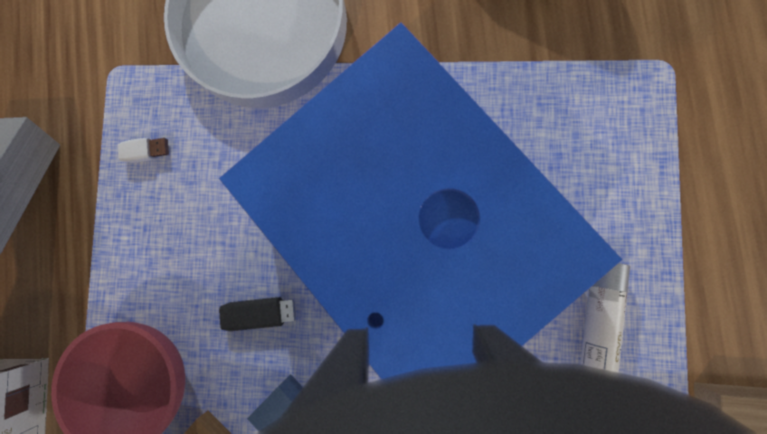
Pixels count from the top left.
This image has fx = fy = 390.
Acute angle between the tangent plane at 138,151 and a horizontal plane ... 1°
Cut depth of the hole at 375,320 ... 0.8 cm
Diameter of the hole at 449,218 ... 3.2 cm
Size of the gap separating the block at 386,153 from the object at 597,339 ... 1.2 cm
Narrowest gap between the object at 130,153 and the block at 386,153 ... 7.7 cm
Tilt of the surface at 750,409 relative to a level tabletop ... 0°
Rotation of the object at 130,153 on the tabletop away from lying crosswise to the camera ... 7°
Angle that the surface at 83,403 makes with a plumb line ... 25°
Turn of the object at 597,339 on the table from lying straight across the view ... 81°
